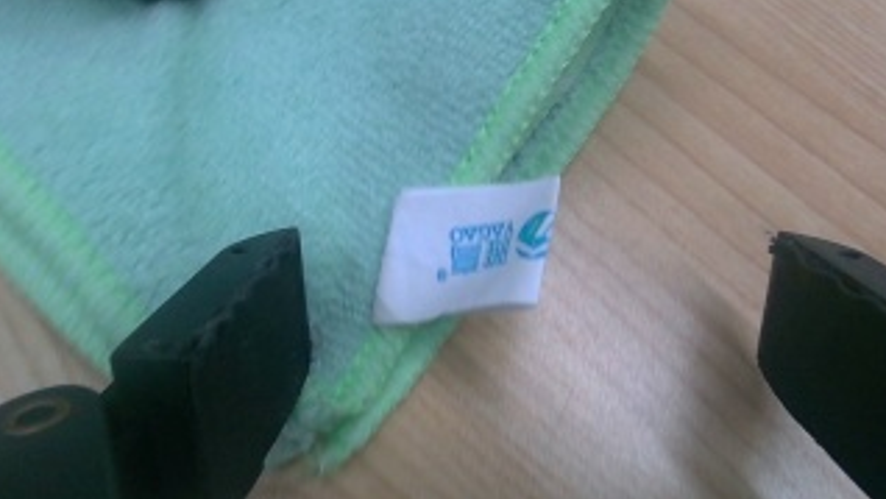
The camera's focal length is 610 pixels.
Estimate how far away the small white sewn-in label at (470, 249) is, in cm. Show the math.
True size ≈ 2.6 cm
Endpoints: (383, 258), (546, 243)
Size in the image = √((546 − 383)² + (258 − 243)²) = 164 px
Depth = focal length × true size / size in the image = 610 × 2.6 / 164 = 9.7 cm
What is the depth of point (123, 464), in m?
0.06
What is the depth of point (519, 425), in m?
0.10
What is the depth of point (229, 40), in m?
0.11
